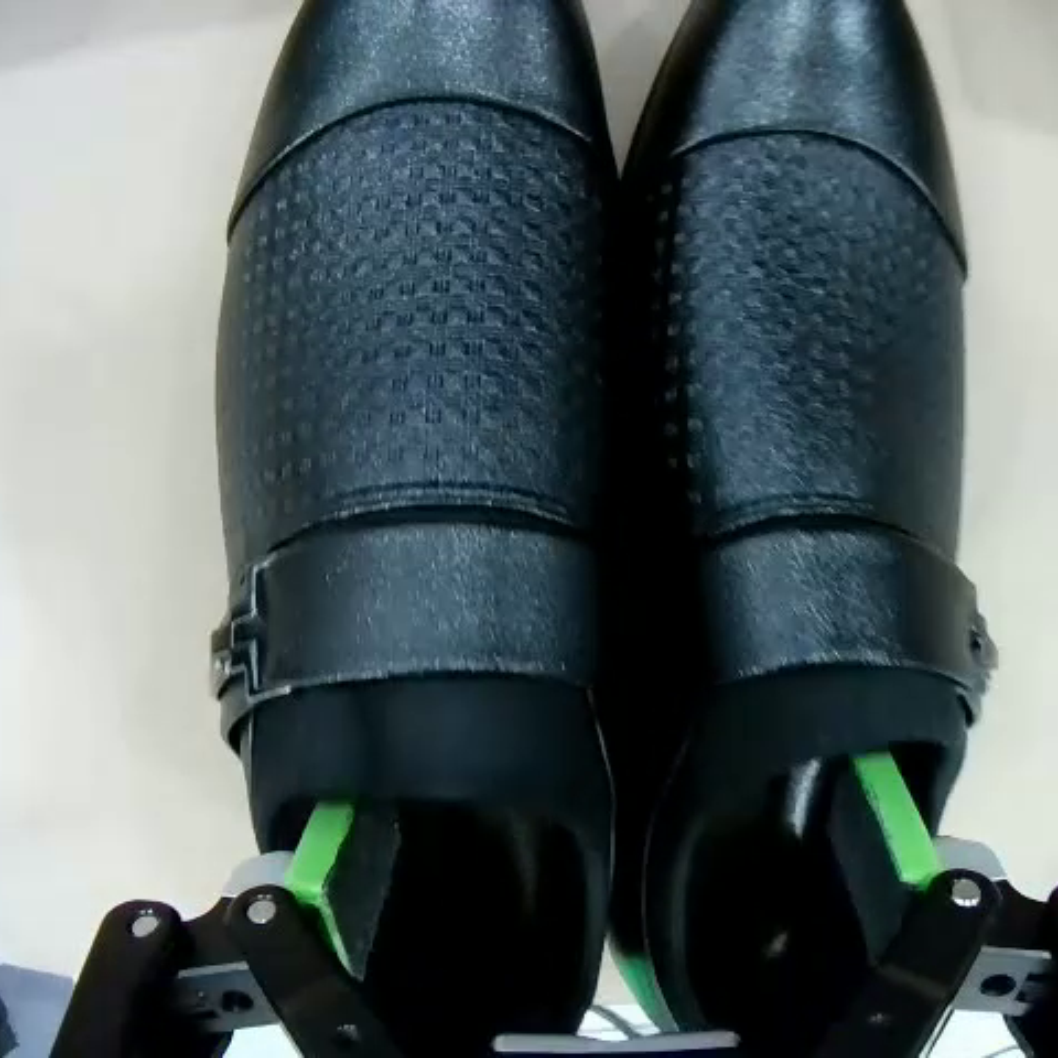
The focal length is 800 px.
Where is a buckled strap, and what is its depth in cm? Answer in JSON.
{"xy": [435, 596], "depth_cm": 11.5}
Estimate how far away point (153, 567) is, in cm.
19.2
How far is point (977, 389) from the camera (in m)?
0.212
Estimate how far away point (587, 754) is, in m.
0.116
